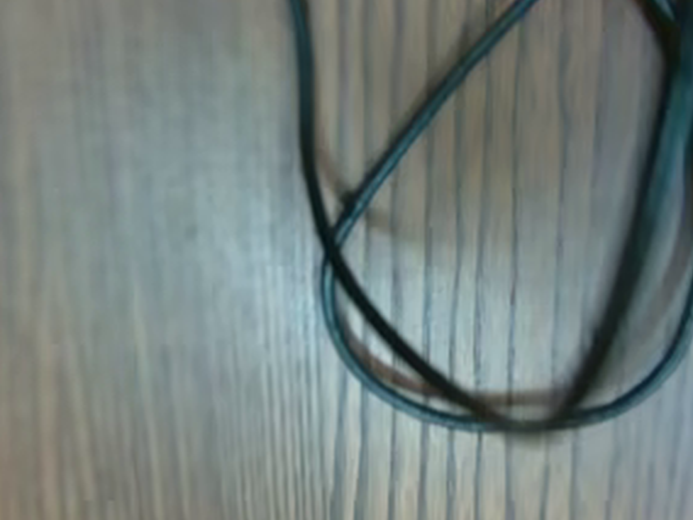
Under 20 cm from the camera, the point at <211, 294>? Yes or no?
no
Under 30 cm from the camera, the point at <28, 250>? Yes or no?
yes
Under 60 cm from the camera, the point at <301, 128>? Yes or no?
yes
